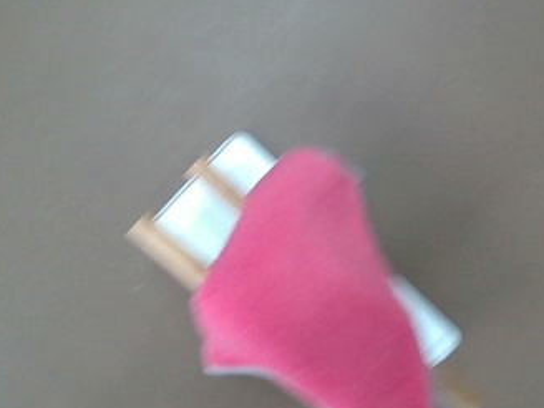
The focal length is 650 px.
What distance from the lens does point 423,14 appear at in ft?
1.64

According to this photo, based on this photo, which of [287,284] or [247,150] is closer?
[287,284]

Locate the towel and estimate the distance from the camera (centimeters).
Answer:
(315,320), 34.4 centimeters

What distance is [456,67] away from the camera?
1.656 ft

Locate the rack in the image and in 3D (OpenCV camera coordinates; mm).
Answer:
(223, 191), at (-37, -9, 510)

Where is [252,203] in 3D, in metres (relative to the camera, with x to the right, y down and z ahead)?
(-0.011, 0.000, 0.406)

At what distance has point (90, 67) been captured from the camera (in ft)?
1.67

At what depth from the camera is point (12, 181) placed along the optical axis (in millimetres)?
520

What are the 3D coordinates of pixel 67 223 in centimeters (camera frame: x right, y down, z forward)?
(-15.9, 1.5, 52.4)

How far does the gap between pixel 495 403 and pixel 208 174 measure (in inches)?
12.49

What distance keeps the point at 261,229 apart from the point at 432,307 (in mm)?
221

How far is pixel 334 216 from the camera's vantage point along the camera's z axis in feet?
1.29

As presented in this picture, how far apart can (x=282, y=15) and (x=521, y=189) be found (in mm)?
239

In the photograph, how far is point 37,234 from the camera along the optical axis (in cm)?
52.5

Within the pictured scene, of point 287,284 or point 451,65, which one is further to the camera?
point 451,65

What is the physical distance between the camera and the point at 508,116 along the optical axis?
510 millimetres

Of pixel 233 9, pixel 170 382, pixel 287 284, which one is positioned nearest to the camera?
pixel 287 284

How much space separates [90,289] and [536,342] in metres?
0.38

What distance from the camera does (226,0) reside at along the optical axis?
0.50 m
